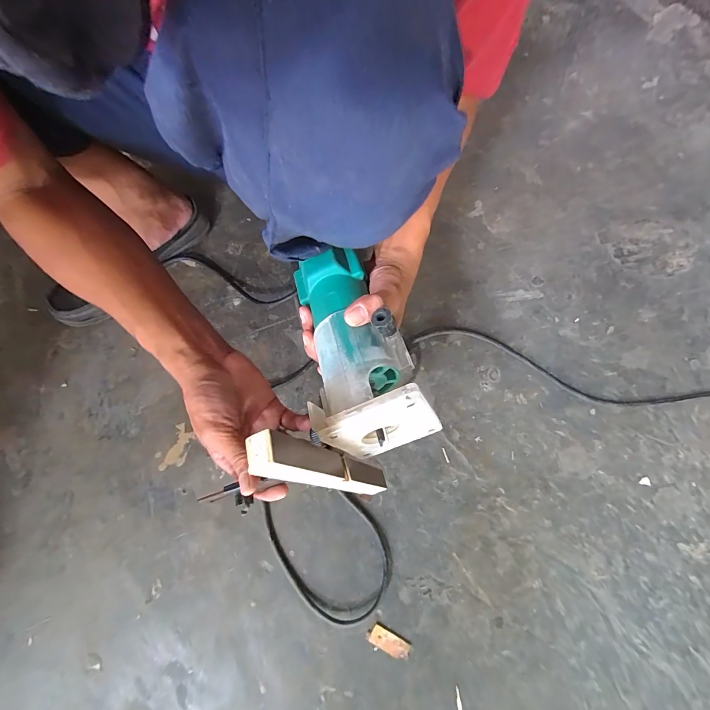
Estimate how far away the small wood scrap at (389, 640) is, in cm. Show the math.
Edge pixels: (369, 630), (409, 656)
Physical size ≈ 5.9 cm
Size in pixels = √((409 - 369)² + (656 - 630)²) = 48 px
Focal length ≈ 340 px
Distance = focal length · physical size / size in pixels = 340 · 5.9 / 48 = 41.8 cm
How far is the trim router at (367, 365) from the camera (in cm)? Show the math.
Edge pixels: (302, 260), (387, 452)
Physical size ≈ 19.0 cm
Size in pixels = √((387 - 302)² + (452 - 260)²) = 210 px
Distance = focal length · physical size / size in pixels = 340 · 19.0 / 210 = 30.8 cm
